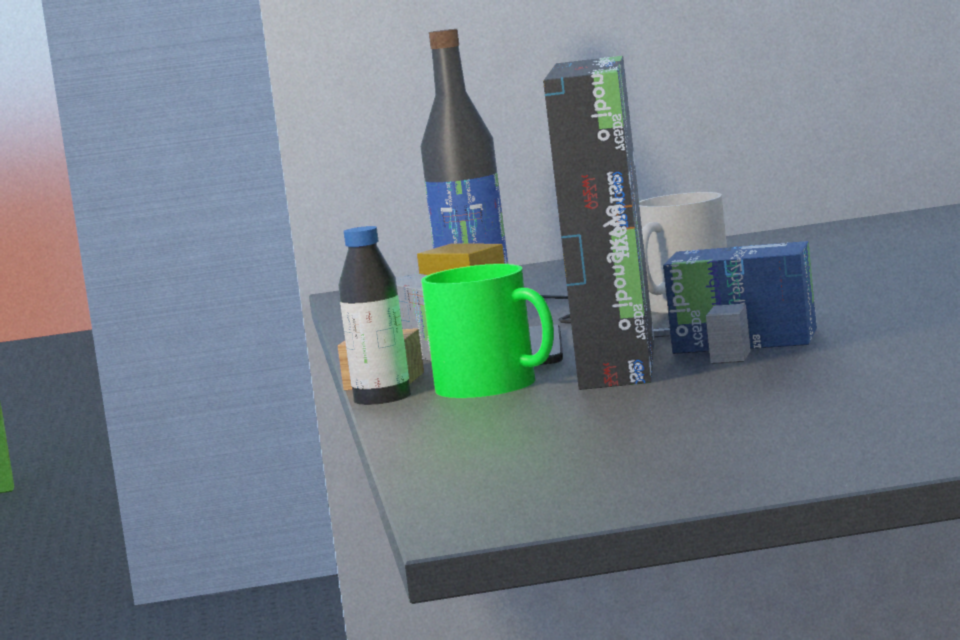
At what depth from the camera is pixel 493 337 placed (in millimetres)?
1952

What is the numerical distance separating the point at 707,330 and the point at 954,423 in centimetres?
34.7

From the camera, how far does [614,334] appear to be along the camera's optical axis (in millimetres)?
1926

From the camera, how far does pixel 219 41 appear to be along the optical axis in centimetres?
359.4

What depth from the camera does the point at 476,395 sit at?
196.1cm

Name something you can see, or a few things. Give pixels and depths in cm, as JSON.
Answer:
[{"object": "box", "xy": [600, 222], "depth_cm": 190.9}, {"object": "mug", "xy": [483, 330], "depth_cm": 195.0}]

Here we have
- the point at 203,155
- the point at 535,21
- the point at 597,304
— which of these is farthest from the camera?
the point at 203,155

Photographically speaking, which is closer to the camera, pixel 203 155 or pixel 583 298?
pixel 583 298

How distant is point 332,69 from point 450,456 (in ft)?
3.063

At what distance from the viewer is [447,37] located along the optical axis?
2277 millimetres

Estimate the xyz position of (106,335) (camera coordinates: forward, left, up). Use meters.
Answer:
(3.647, 0.609, -0.025)

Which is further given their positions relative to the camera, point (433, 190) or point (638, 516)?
point (433, 190)

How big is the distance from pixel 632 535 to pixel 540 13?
121.8 centimetres

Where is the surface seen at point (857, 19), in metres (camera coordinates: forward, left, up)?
(2.660, -0.449, 0.357)

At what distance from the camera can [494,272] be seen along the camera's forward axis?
6.638 feet

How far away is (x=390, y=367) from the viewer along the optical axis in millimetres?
1978

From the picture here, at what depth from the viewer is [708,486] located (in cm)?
157.8

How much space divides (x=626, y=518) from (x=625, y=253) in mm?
435
